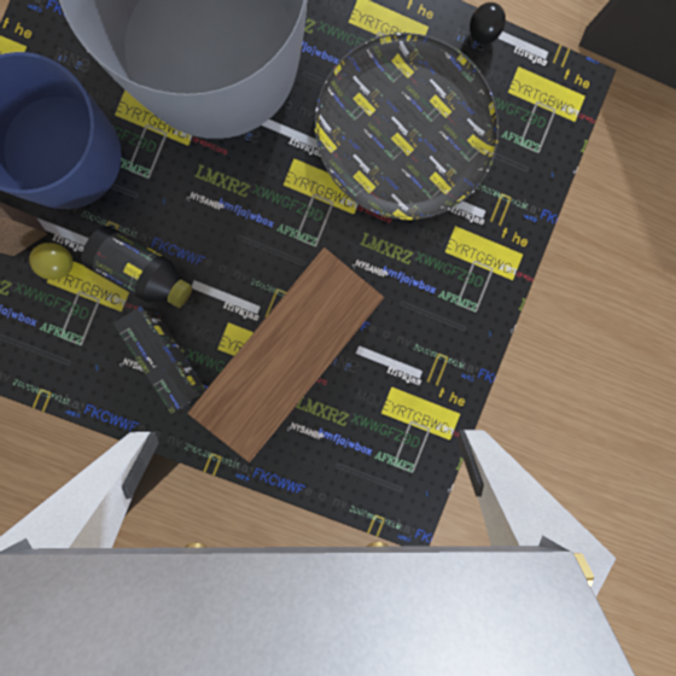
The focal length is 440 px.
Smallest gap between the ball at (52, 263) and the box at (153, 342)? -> 87 mm
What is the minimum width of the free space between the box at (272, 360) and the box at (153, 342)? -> 5 mm
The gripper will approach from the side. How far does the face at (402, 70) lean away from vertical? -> 90 degrees
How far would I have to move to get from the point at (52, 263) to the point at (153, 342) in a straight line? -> 145 mm
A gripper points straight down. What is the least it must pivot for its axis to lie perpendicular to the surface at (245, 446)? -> 0 degrees
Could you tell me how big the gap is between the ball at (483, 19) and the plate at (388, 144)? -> 29 mm
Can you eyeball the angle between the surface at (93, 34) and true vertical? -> 6 degrees
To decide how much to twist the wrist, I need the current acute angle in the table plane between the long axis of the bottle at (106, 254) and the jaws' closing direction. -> 31 degrees
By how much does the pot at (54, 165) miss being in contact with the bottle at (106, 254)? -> 46 mm
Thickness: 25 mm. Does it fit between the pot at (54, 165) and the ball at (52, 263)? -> Yes
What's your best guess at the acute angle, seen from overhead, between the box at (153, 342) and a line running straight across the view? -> 58 degrees
